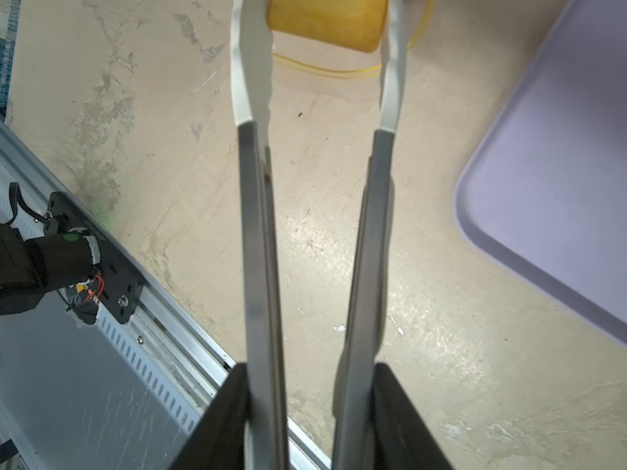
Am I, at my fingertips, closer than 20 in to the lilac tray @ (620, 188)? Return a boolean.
True
